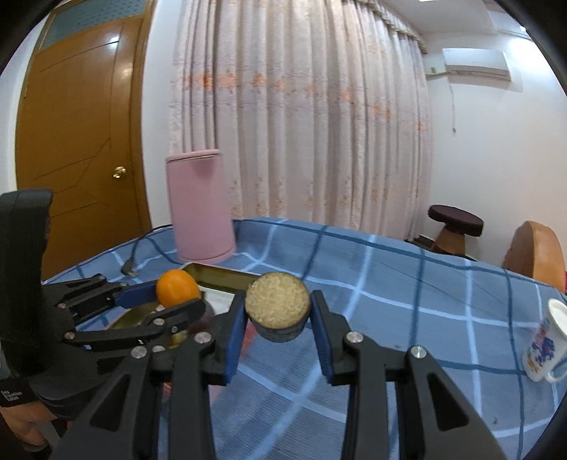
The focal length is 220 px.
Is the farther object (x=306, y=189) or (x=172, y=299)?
(x=306, y=189)

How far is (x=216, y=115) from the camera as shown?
902 millimetres

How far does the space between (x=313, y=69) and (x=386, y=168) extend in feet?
3.345

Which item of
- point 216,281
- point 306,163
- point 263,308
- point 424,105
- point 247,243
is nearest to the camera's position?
point 263,308

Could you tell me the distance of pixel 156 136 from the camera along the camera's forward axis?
0.875 metres

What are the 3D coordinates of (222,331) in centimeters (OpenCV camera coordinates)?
(-2.2, 3.7, 8.3)

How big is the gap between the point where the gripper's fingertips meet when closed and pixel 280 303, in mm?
25

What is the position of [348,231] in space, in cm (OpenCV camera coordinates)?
(14.5, -2.2, 42.6)

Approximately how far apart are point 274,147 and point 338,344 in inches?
46.76

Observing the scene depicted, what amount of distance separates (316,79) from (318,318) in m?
1.439

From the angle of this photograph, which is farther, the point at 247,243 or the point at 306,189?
the point at 306,189

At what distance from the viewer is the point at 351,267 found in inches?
14.85

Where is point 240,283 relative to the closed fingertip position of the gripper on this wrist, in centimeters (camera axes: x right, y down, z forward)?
(-5.6, 2.7, 19.7)

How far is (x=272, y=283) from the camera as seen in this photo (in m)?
0.112

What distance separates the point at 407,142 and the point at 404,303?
201.0 cm

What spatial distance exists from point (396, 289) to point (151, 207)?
44.39 inches

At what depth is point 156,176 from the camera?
3.131ft

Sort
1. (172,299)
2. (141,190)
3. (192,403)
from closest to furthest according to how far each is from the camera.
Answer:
1. (192,403)
2. (172,299)
3. (141,190)

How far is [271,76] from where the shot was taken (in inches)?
37.04

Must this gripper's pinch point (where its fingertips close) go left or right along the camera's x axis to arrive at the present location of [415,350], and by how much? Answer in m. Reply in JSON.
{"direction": "right", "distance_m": 0.052}

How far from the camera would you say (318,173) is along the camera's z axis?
4.291 feet

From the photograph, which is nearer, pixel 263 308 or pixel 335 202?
pixel 263 308

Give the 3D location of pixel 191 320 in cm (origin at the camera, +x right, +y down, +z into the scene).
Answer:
(-6.4, 5.8, 14.6)

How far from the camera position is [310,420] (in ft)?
0.497

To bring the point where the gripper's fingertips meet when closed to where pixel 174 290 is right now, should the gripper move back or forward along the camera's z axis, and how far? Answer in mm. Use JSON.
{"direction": "forward", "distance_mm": 22}

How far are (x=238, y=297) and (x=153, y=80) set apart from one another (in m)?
1.227

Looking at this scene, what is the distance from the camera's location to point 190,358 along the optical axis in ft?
0.214
